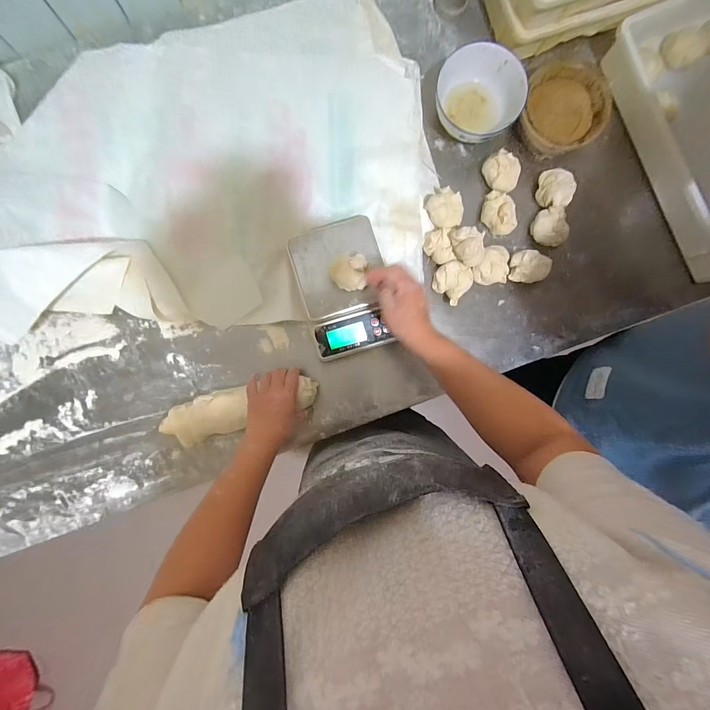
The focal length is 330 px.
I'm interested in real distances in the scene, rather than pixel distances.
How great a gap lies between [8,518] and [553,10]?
48.14 inches

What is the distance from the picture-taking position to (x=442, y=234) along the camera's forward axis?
56.3 centimetres

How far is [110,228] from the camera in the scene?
54.4 cm

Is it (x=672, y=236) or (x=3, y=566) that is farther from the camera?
(x=3, y=566)

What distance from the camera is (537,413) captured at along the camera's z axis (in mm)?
353

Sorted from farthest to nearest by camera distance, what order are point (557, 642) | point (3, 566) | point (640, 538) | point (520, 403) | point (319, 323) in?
point (3, 566)
point (319, 323)
point (520, 403)
point (640, 538)
point (557, 642)

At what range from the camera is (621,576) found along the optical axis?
0.545ft

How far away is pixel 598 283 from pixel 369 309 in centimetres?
43.7

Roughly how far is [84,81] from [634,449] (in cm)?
103.2

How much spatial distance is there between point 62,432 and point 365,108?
0.795 meters

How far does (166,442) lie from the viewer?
0.573 m

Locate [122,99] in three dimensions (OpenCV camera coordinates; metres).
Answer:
(-0.390, -0.429, 0.552)

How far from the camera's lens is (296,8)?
23.03 inches

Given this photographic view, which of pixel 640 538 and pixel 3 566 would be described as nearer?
pixel 640 538

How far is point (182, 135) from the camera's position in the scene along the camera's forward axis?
524 millimetres

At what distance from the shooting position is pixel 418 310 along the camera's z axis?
42.8 centimetres

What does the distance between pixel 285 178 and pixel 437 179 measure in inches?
10.64

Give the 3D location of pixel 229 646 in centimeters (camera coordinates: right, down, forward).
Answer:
(-7.9, 18.2, 20.5)

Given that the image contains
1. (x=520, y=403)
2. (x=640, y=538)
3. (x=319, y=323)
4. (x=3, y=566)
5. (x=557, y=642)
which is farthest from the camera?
(x=3, y=566)

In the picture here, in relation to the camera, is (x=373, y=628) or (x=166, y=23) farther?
(x=166, y=23)

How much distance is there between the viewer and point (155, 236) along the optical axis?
1.686 feet

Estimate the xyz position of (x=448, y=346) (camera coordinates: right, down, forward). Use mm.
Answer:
(118, -10, 414)

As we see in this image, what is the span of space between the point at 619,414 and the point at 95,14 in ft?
3.505
